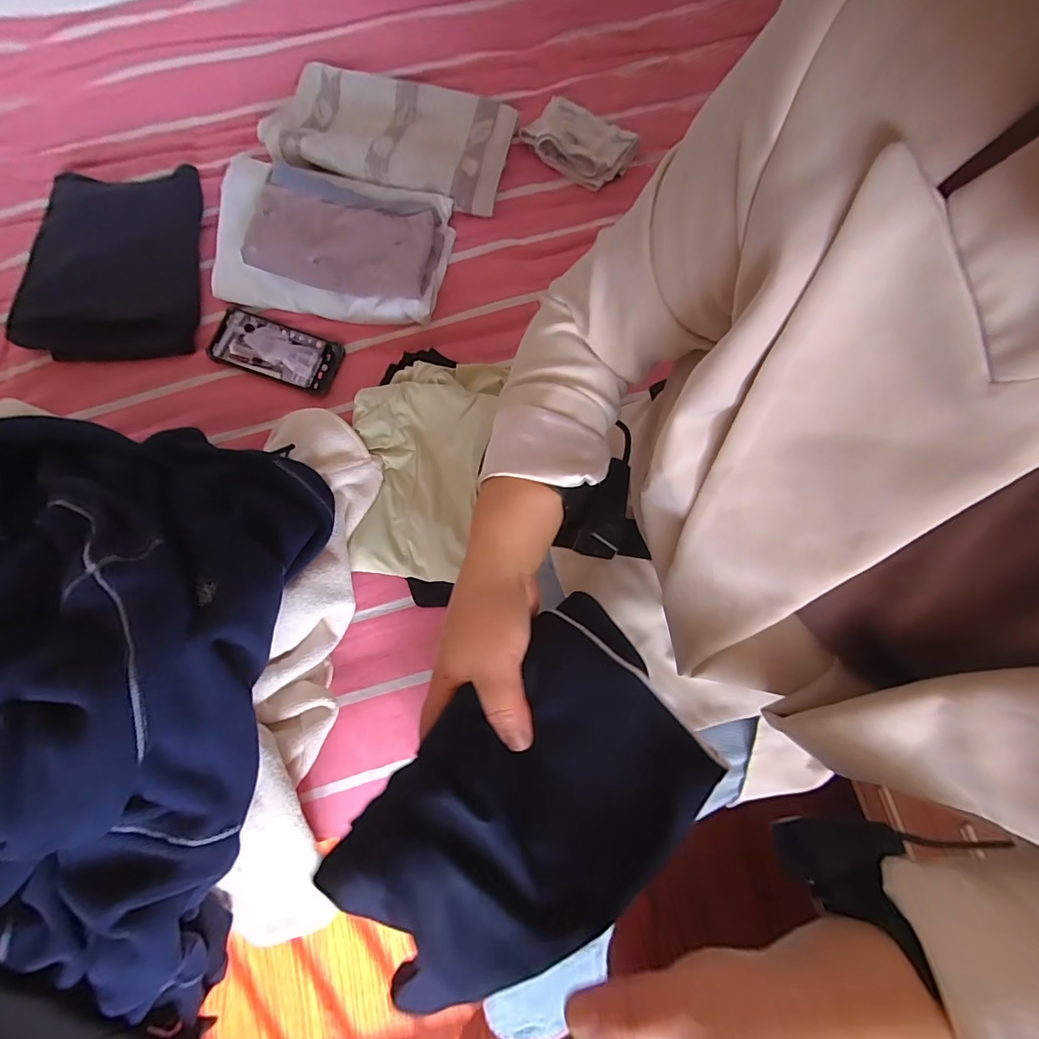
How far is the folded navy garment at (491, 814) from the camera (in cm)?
24.5
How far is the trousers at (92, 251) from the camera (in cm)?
62.0
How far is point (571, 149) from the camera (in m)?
0.623
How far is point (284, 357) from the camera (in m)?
0.605
